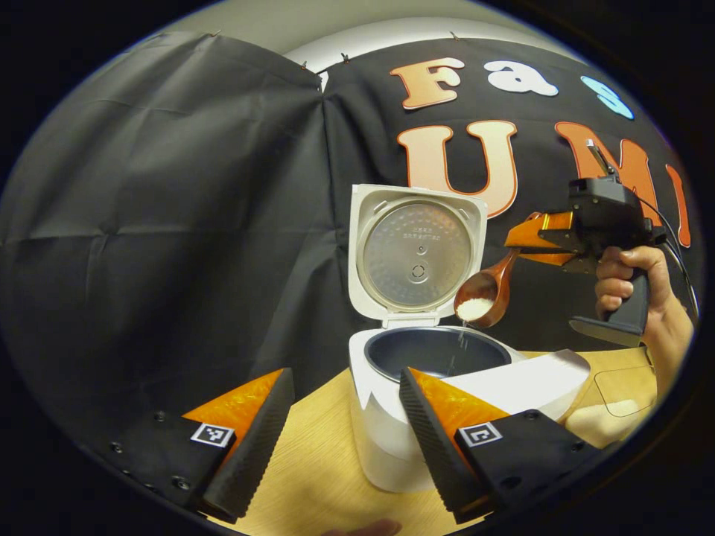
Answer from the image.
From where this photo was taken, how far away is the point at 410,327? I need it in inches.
Close to 15 in.
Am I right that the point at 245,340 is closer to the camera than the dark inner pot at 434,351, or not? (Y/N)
N
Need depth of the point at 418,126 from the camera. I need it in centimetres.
58 cm.
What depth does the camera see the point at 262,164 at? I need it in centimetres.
Maybe 59 cm.
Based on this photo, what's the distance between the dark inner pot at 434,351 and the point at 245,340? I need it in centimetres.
Around 46 cm, point to point.
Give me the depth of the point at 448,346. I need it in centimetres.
I'd say 38 cm.
